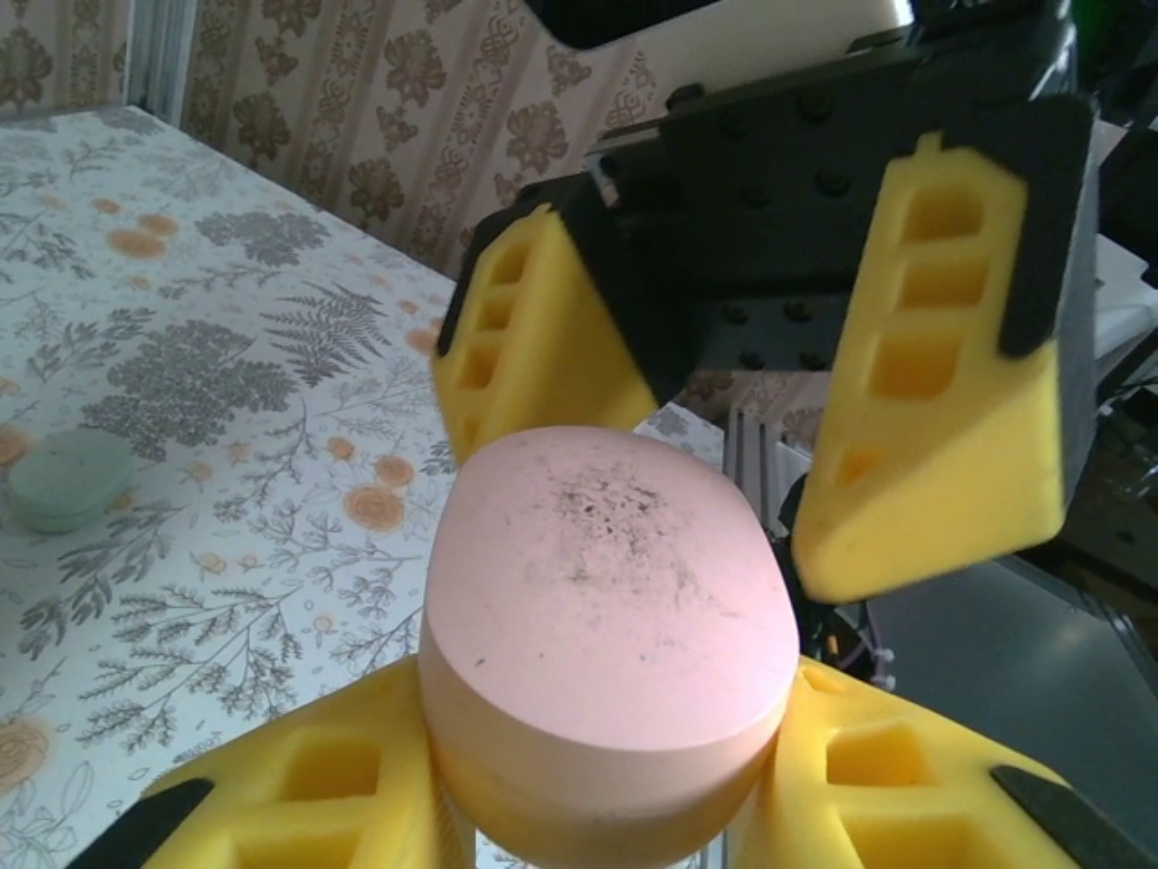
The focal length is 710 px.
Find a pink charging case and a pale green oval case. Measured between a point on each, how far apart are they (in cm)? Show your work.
Pink charging case: at (608, 647), depth ≈ 6.3 cm
Pale green oval case: at (66, 480), depth ≈ 34.6 cm
Gap in the image plane ≈ 26.0 cm
Depth gap = 34.6 − 6.3 = 28.3 cm
Straight-line distance = √(gap in the image plane² + depth gap²) = √(26.0² + 28.3²) = 38.4 cm
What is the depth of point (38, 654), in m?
0.31
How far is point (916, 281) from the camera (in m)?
0.10
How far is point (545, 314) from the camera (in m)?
0.14
